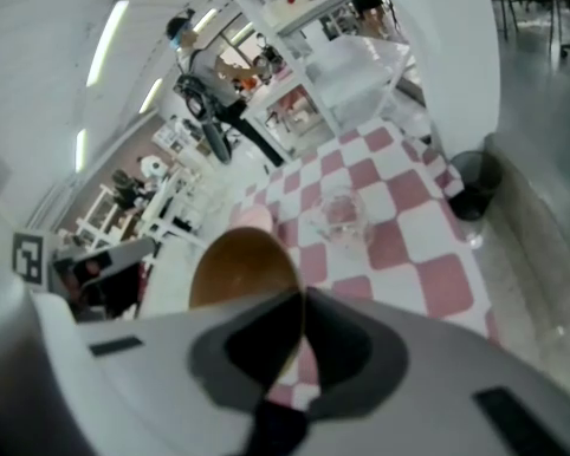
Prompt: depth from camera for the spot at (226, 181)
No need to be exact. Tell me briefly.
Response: Estimated at 116 inches.

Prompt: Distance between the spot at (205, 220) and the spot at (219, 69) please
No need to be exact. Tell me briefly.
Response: ~87 inches

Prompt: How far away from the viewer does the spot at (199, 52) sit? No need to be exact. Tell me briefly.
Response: Approximately 33 inches.

